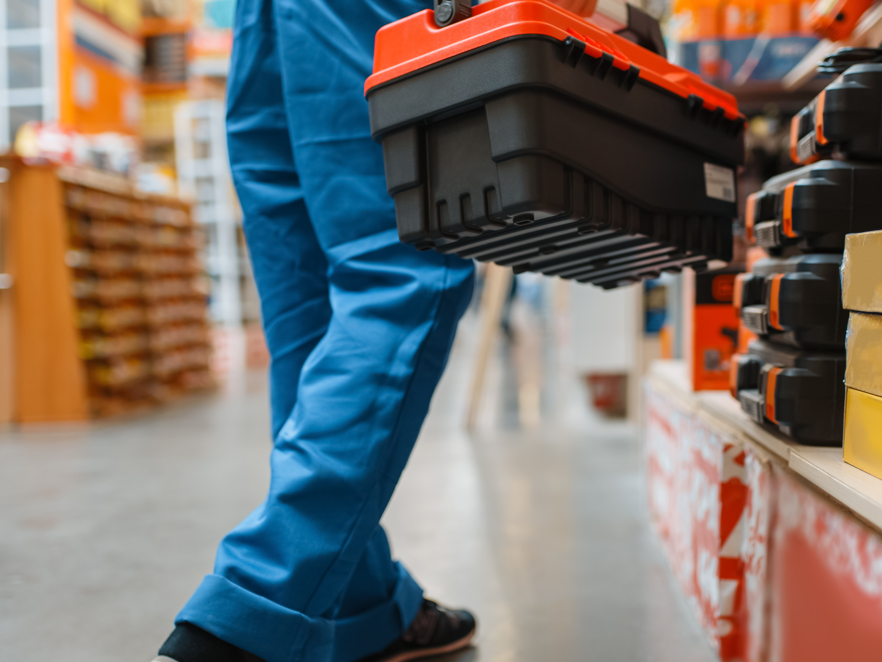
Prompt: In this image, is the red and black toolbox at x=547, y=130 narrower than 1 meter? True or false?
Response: true

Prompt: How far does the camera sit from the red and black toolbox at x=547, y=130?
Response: 1.29 meters

